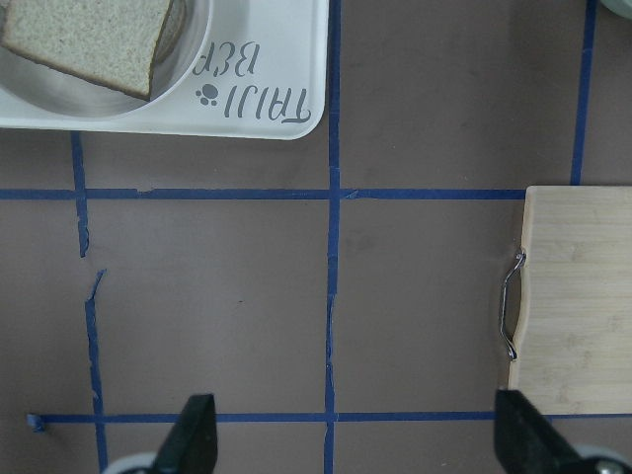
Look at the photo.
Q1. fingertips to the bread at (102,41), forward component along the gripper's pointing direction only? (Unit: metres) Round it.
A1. 0.23 m.

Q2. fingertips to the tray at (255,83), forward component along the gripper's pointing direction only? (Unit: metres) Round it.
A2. 0.28 m.

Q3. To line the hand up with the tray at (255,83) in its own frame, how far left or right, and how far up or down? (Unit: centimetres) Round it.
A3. 7 cm to the left / 17 cm up.

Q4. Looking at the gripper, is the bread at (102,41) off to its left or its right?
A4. Left.

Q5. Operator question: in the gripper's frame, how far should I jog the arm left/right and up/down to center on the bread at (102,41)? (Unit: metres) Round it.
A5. 0.19 m to the left / 0.19 m up.

